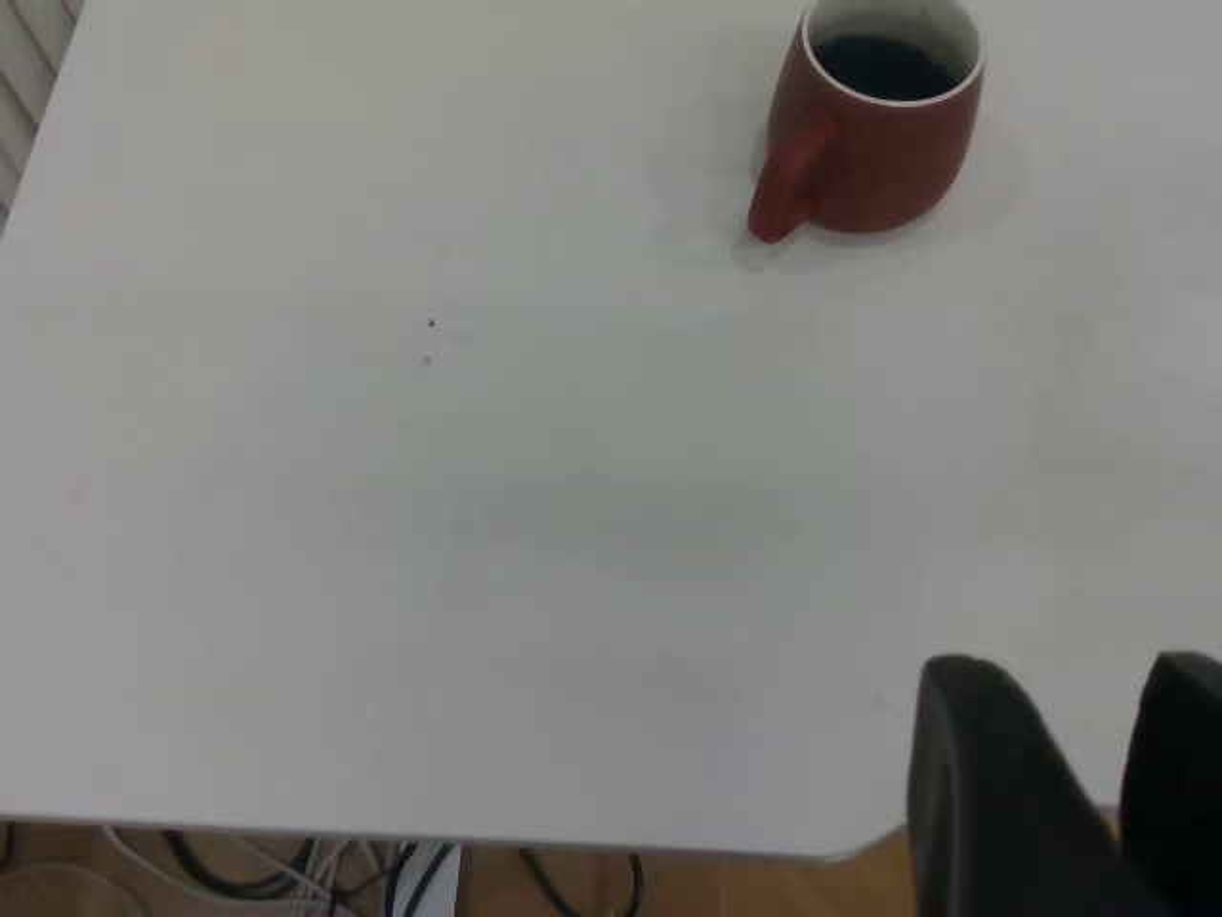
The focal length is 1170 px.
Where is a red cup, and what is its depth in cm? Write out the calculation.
Pixel: (875, 121)
Edge pixels: (771, 103), (969, 144)
Span in pixels = sqrt((969 - 771)^2 + (144 - 103)^2) = 202 px
Actual span: about 9.1 cm
Distance = focal length * actual span / span in pixels = 1170 * 9.1 / 202 = 52.7 cm
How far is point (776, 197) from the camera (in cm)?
52.3
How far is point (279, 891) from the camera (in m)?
1.256
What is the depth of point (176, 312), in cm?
54.2
